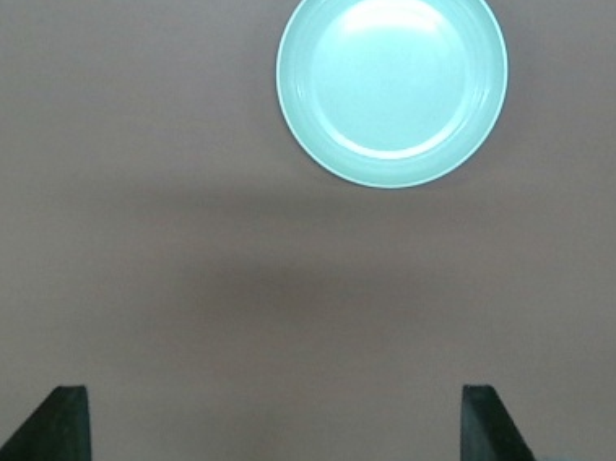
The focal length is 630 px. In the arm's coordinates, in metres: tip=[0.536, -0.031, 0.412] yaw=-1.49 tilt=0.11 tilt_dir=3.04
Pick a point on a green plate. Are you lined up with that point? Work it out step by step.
Green plate: pixel (394, 52)
Going straight down, the gripper lands at: (314, 142)
Gap right in the image ≈ 0.071 m
Gap up in the image ≈ 0.076 m
Image right, in the arm's axes = (cos(yaw), sin(yaw)) = (cos(-1.49), sin(-1.49)) = (0.081, -0.997)
Image up, in the arm's axes = (-sin(yaw), cos(yaw)) = (0.997, 0.081)
Move = gap right × image right + gap up × image up = 0.071 × (0.081, -0.997) + 0.076 × (0.997, 0.081) = (0.082, -0.065) m
New position = tip + move = (0.536, -0.031) + (0.082, -0.065) = (0.618, -0.096) m
Length of the move = √(0.082² + (-0.065)²) = 0.105 m
Lined up (within 0.02 m)? 0.105 ≥ 0.02, so no
